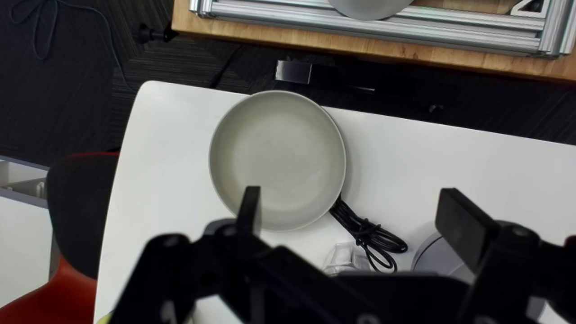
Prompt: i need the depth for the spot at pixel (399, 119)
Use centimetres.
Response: 50.9 centimetres.

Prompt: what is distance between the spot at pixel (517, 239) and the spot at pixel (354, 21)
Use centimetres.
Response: 45.2 centimetres.

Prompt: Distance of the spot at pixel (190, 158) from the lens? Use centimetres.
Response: 59.2 centimetres.

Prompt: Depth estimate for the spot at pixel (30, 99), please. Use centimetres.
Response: 165.5 centimetres.

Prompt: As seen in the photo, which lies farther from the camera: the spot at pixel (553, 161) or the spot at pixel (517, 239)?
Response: The spot at pixel (553, 161).

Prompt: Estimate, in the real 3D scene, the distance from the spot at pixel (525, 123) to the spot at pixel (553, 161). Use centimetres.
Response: 81.8 centimetres.

